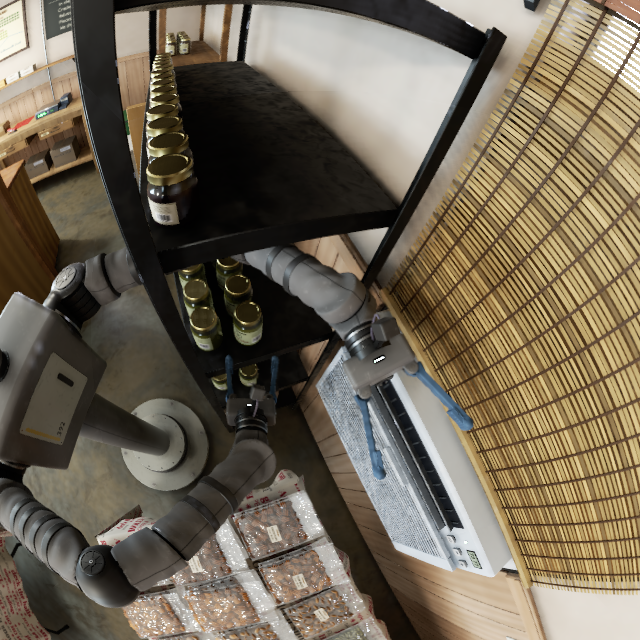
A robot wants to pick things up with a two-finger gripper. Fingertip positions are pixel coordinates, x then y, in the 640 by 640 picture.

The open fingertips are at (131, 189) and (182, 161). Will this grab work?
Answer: No

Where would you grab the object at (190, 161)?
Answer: [[139, 193], [204, 178]]

